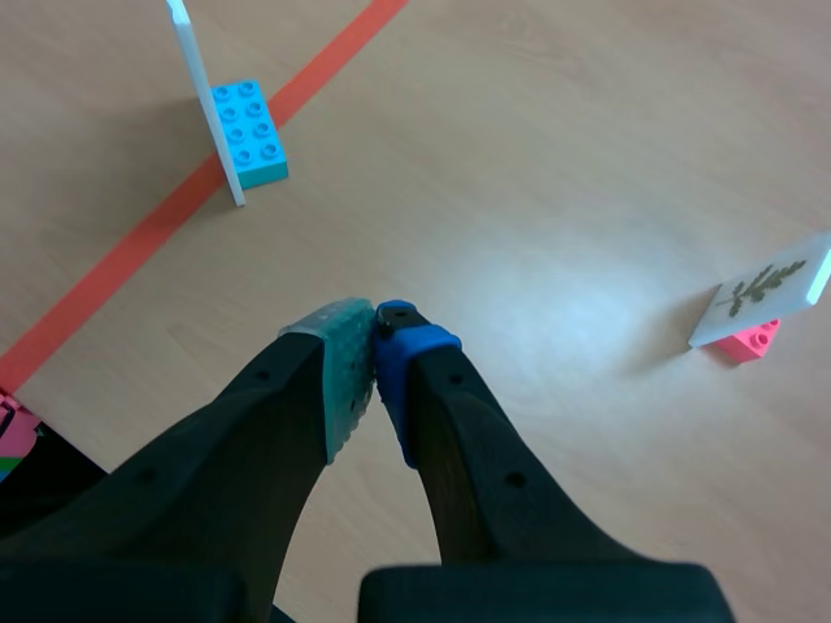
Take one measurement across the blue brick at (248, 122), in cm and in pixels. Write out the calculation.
Real size ≈ 6.8 cm
Edges: (236, 83), (266, 182)
Size in pixels = √((266 − 236)² + (182 − 83)²) = 103 px
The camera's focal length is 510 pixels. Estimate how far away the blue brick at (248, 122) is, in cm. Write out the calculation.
Depth = focal length × real size ÷ size in pixels = 510 × 6.8 ÷ 103 = 33.7 cm
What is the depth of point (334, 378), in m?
0.11
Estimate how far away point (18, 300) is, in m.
0.29
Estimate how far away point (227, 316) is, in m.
0.31
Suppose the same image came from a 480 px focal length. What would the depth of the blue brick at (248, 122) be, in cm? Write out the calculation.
Depth = focal length × real size ÷ size in pixels = 480 × 6.8 ÷ 103 = 31.7 cm
